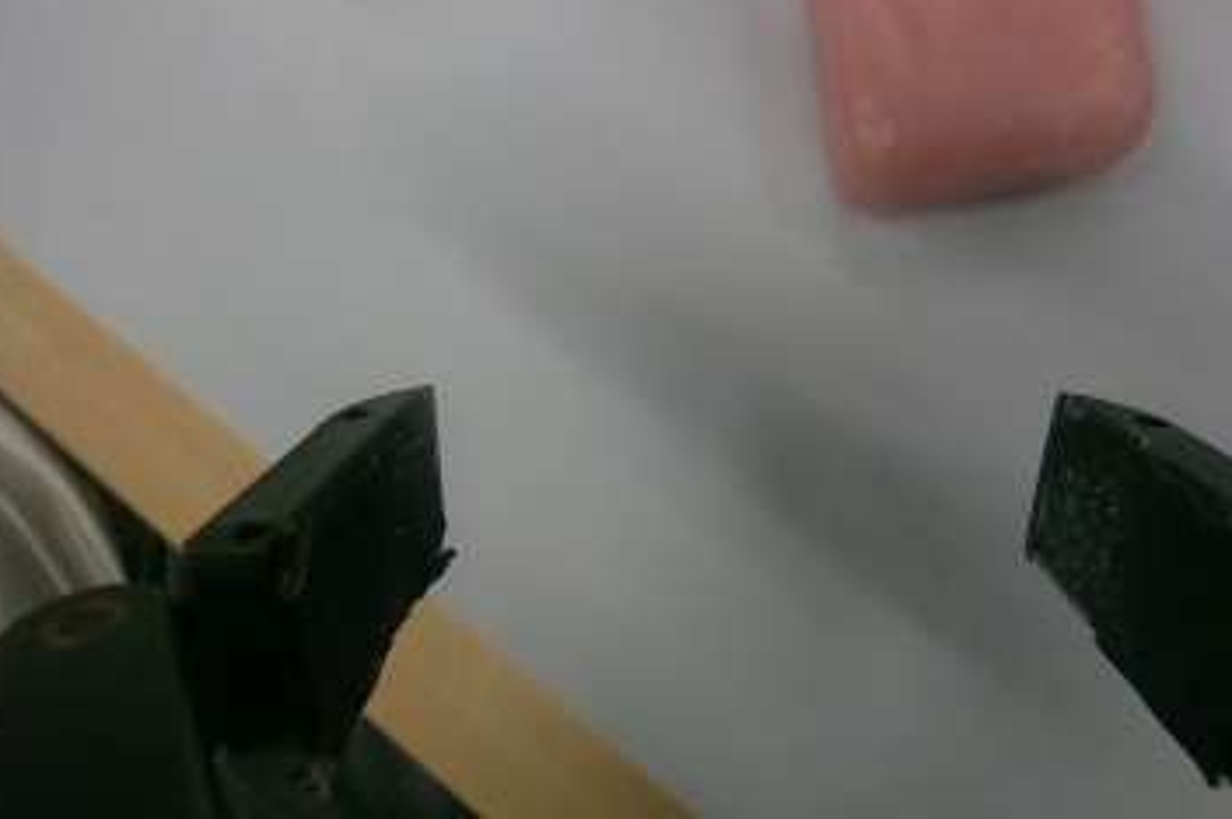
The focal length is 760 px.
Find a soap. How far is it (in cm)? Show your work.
Pixel: (978, 85)
Opposite edges: (820, 96), (1153, 96)
Apparent span = 1153 − 820 = 333 px
Actual span ≈ 5.4 cm
Distance from the camera = focal length × actual span / apparent span = 760 × 5.4 / 333 = 12.3 cm
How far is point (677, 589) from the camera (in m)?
0.169
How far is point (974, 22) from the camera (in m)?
0.127
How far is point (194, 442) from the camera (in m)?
0.185
